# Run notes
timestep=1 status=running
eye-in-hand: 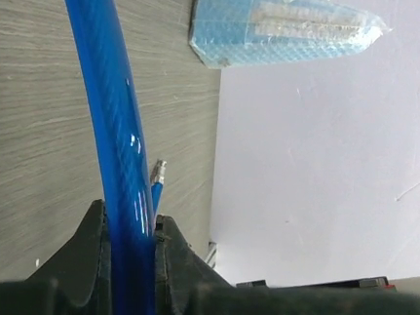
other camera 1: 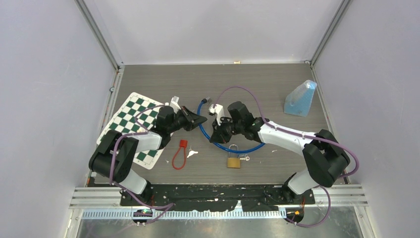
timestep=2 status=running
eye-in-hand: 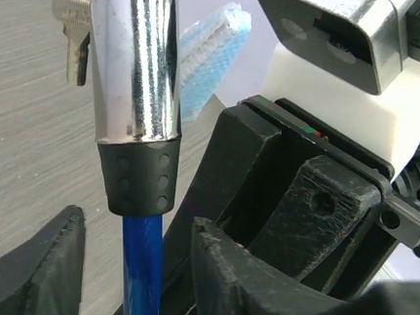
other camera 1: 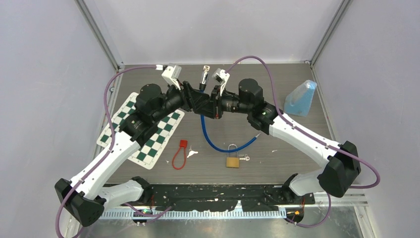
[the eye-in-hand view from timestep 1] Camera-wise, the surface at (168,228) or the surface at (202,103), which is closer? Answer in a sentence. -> The nearer to the camera, of the surface at (168,228) and the surface at (202,103), is the surface at (168,228).
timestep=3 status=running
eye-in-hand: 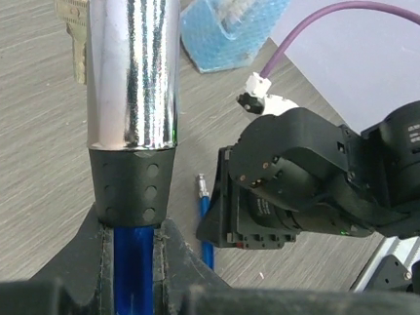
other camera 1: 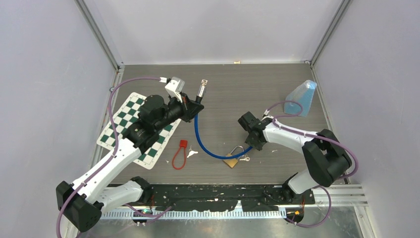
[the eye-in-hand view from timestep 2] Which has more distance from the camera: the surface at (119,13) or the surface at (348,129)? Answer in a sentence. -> Of the surface at (348,129) and the surface at (119,13), the one sitting further away is the surface at (348,129).
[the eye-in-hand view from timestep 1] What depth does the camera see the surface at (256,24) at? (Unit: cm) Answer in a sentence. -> The picture puts the surface at (256,24) at a depth of 53 cm.
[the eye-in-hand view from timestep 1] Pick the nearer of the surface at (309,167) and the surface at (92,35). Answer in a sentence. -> Of the surface at (92,35) and the surface at (309,167), the one nearer the lens is the surface at (92,35).
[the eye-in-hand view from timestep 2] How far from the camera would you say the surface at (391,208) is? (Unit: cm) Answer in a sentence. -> From where the picture was taken, the surface at (391,208) is about 13 cm away.
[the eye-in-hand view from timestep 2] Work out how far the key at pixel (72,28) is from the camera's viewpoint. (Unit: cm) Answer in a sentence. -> The z-distance from the camera to the key at pixel (72,28) is 12 cm.
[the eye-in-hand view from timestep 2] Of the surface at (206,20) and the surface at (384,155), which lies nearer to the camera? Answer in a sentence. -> When the surface at (206,20) and the surface at (384,155) are compared by distance to the camera, the closer is the surface at (384,155).
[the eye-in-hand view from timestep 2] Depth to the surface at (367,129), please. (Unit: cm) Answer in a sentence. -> Looking through the camera, the surface at (367,129) is about 14 cm away.
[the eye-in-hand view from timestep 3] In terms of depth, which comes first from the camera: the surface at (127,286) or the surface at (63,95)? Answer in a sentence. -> Comparing the surface at (127,286) and the surface at (63,95), the smaller distance from the camera belongs to the surface at (127,286).
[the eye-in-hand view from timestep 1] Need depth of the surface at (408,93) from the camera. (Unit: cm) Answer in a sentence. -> From the look of it, the surface at (408,93) is 71 cm from the camera.
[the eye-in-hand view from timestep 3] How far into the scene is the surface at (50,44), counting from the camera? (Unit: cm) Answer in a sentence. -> The estimated depth of the surface at (50,44) from the camera is 52 cm.
